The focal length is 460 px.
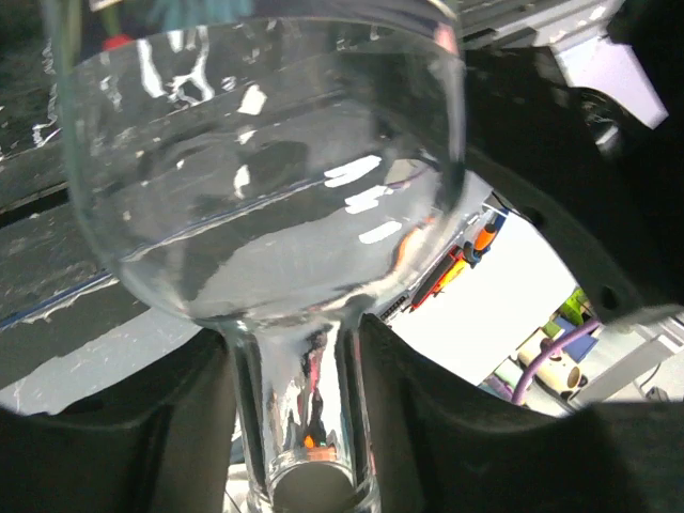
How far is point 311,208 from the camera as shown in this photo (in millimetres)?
79

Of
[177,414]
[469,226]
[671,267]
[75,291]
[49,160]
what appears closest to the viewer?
[177,414]

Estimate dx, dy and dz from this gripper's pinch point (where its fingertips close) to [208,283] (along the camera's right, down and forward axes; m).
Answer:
(-0.011, -0.014, -0.063)

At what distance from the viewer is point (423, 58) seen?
0.080m

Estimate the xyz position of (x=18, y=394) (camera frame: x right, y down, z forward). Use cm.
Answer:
(-21.3, 9.1, 28.6)

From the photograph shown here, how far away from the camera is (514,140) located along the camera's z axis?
0.488 ft

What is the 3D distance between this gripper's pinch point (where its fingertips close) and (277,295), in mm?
63

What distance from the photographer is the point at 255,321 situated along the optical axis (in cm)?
9.2

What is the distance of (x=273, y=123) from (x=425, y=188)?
30 mm

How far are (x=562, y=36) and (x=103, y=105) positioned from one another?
0.560 m

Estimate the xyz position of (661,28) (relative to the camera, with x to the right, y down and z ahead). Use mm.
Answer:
(95, -68, 145)

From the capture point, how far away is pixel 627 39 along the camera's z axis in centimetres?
15.2

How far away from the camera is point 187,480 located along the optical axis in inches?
2.90

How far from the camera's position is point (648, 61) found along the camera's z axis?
15.2cm

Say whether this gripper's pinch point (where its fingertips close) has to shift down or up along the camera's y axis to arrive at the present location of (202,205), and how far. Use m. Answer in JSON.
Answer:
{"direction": "up", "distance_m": 0.028}

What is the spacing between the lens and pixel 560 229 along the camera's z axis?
0.147 metres

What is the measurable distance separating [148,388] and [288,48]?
62 millimetres

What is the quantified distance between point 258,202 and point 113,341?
11.50 inches

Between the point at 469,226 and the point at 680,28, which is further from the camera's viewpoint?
the point at 469,226

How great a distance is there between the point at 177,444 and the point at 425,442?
0.122 ft

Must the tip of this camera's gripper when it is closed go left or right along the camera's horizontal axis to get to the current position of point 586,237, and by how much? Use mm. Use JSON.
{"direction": "right", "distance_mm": 85}

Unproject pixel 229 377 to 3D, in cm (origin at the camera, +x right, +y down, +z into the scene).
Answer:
(-2.8, 3.0, 11.2)

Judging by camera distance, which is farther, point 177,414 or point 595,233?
point 595,233

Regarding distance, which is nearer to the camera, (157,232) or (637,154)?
(157,232)

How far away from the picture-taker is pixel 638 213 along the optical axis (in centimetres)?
14.4

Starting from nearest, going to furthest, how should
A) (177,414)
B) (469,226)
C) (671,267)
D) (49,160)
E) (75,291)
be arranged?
(177,414) < (671,267) < (49,160) < (75,291) < (469,226)

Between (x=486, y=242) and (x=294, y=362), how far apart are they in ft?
2.745
